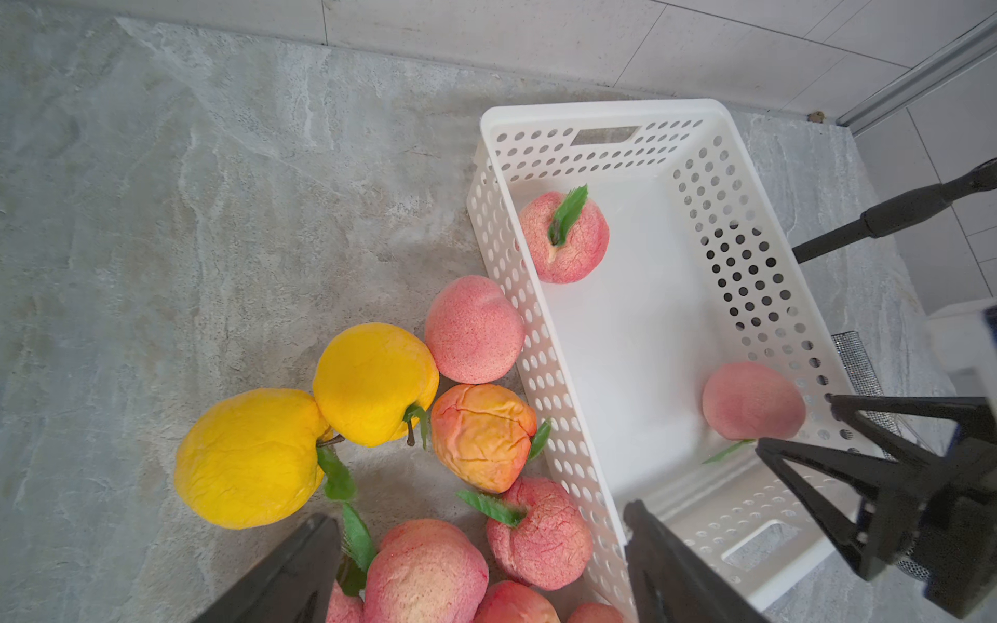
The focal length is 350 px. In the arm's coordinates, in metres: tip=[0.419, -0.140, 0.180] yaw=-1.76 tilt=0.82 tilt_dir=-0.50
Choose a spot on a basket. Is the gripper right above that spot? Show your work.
Basket: at (594, 108)
Spot straight below the gripper: (415, 471)
Error right in the picture ≈ 0.107 m
Error up in the picture ≈ 0.240 m
Picture right, in the arm's axes = (cos(yaw), sin(yaw)) = (cos(-1.76), sin(-1.76)) = (-0.188, -0.982)
Picture up, in the arm's axes = (-sin(yaw), cos(yaw)) = (0.982, -0.188)
Move = error right · picture right + error up · picture up = 0.107 · (-0.188, -0.982) + 0.240 · (0.982, -0.188) = (0.216, -0.150) m
Goal = tip + move = (0.419, -0.140) + (0.216, -0.150) = (0.635, -0.290) m
Length of the move = √(0.216² + (-0.150)²) = 0.263 m
Lined up (within 0.02 m)? 0.263 ≥ 0.02, so no
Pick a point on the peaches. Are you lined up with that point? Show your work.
Peaches: at (475, 329)
Spot straight below the gripper: (415, 471)
Error right in the picture ≈ 0.024 m
Error up in the picture ≈ 0.079 m
Picture right, in the arm's axes = (cos(yaw), sin(yaw)) = (cos(-1.76), sin(-1.76)) = (-0.188, -0.982)
Picture up, in the arm's axes = (-sin(yaw), cos(yaw)) = (0.982, -0.188)
Move = error right · picture right + error up · picture up = 0.024 · (-0.188, -0.982) + 0.079 · (0.982, -0.188) = (0.073, -0.038) m
Goal = tip + move = (0.419, -0.140) + (0.073, -0.038) = (0.492, -0.178) m
Length of the move = √(0.073² + (-0.038)²) = 0.082 m
Lined up (within 0.02 m)? 0.082 ≥ 0.02, so no
